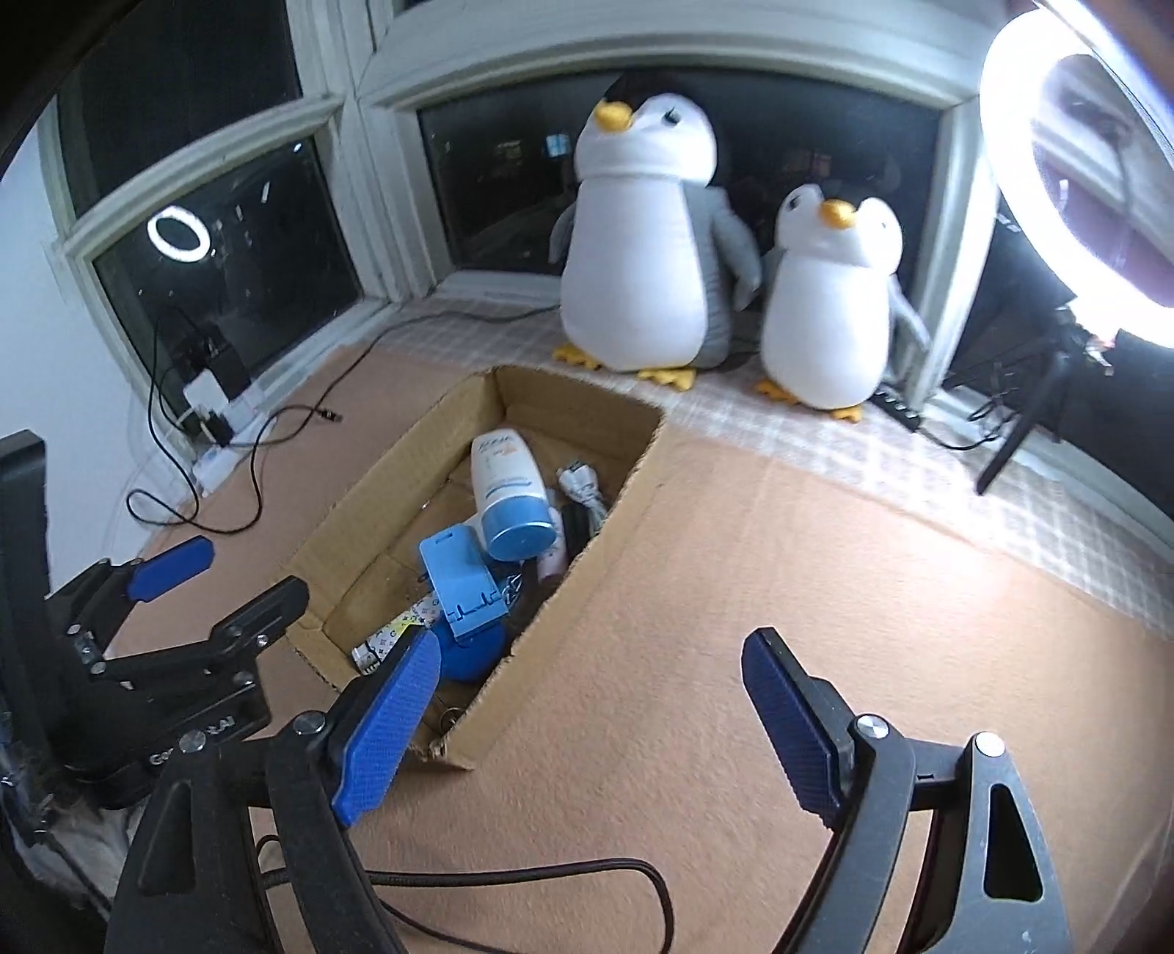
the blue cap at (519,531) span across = 4.1 centimeters
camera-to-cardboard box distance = 30.2 centimeters
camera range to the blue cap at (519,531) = 26.0 centimeters
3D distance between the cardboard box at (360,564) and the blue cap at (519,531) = 13.8 centimeters
